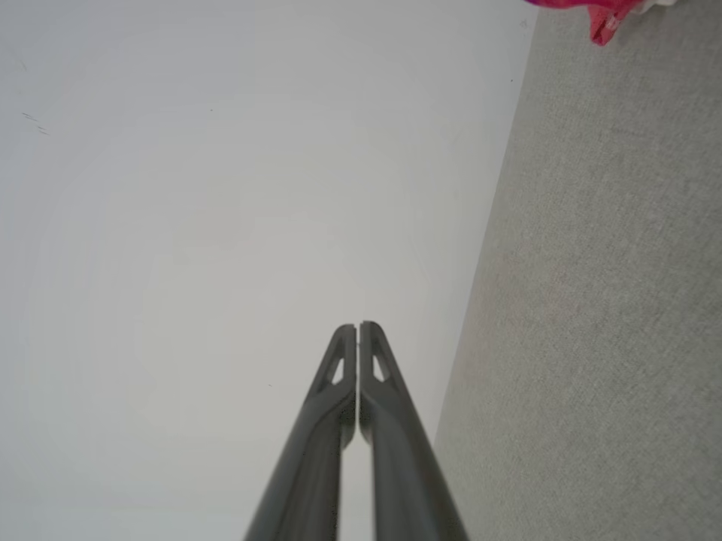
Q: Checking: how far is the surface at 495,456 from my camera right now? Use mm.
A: 340 mm
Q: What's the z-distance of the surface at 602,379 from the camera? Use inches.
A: 8.1 in
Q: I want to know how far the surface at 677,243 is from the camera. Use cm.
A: 16.3 cm
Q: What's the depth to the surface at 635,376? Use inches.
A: 7.2 in
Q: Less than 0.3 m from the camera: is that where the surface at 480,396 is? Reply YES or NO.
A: NO
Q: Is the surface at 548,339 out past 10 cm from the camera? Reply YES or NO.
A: YES
